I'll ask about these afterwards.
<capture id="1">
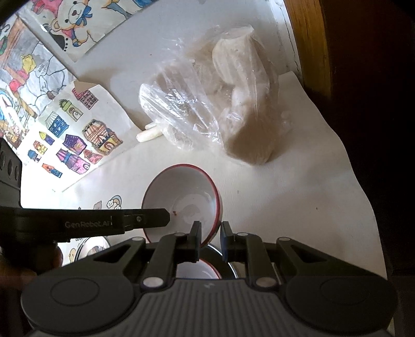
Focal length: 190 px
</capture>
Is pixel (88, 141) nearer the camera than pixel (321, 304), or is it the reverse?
Pretty sure it's pixel (321, 304).
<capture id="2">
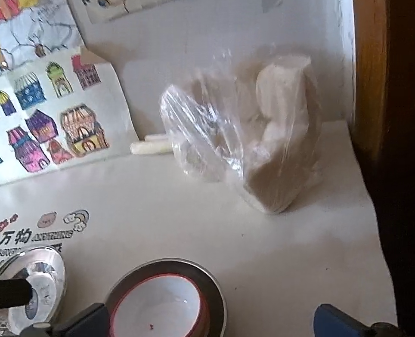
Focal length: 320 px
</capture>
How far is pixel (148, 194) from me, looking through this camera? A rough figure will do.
The depth is 461mm.
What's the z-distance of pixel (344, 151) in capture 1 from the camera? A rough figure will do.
Around 205mm.
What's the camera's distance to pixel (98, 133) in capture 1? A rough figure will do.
Roughly 385mm from the viewpoint.
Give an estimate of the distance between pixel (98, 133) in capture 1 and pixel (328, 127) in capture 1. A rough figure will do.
Around 465mm, point to point.
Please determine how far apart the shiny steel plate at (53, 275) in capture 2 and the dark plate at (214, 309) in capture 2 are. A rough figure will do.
239mm
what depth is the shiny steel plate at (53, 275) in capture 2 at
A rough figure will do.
I'd estimate 361mm.
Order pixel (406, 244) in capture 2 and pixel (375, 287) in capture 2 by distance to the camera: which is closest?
Pixel (375, 287) in capture 2, I think.
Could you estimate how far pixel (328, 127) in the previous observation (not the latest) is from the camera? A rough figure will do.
Approximately 231mm.
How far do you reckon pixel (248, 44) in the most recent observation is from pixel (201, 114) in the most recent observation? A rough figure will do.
Close to 157mm.
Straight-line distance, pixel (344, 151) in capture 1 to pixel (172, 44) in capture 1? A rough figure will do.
Looks like 313mm.
